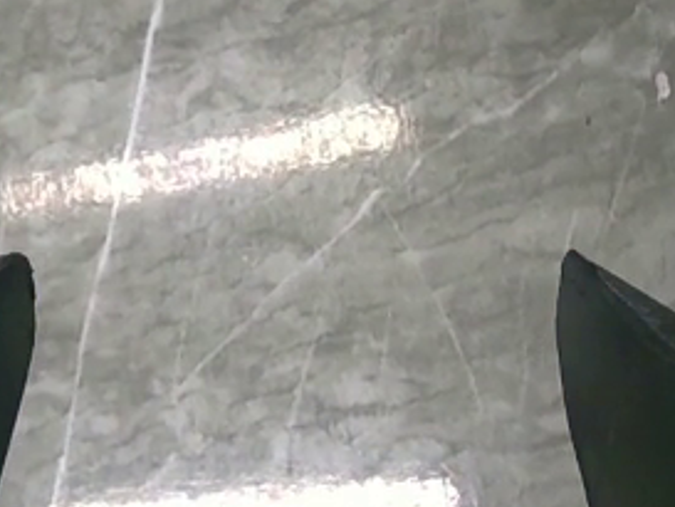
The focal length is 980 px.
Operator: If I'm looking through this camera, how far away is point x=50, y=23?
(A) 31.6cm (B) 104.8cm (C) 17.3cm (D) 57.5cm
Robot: A
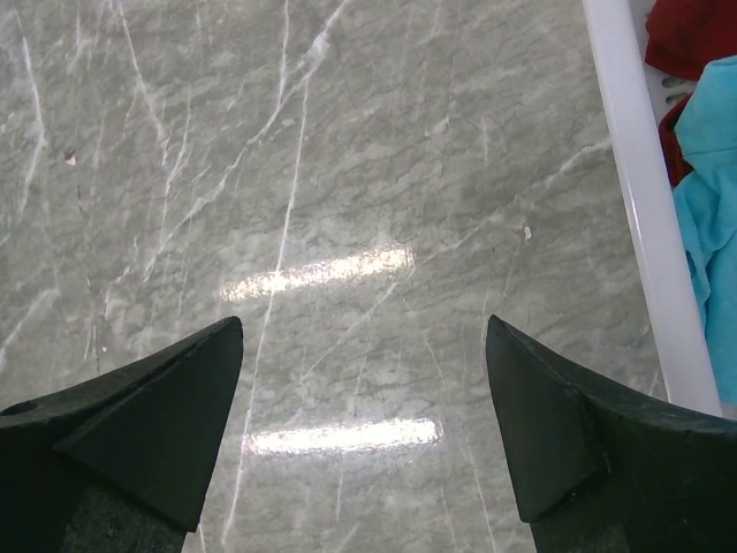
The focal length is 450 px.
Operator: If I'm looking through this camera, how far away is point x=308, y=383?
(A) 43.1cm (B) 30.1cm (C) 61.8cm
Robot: B
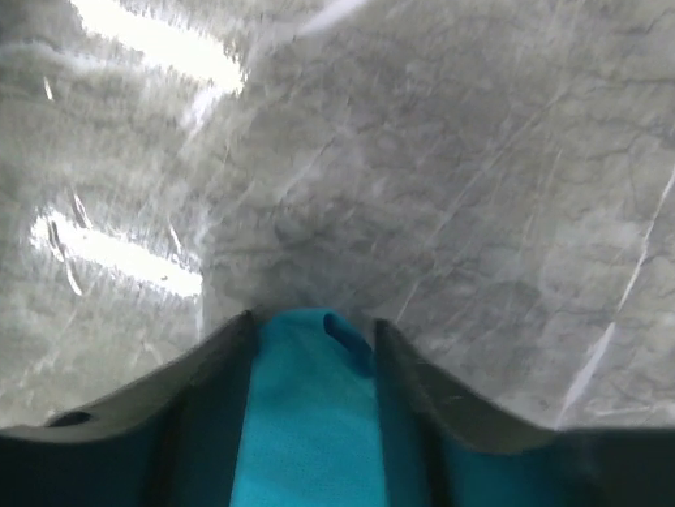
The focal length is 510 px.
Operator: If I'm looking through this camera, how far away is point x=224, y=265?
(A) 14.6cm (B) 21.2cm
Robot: A
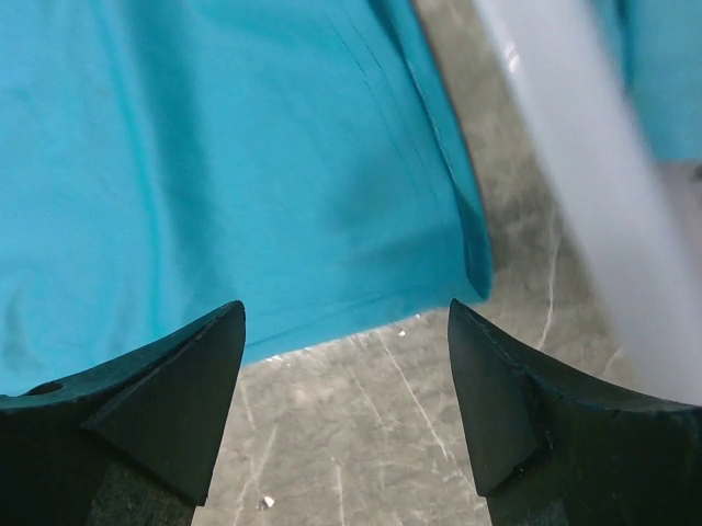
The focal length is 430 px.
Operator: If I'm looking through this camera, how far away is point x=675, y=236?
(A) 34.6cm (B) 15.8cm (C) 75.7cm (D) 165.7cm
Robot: B
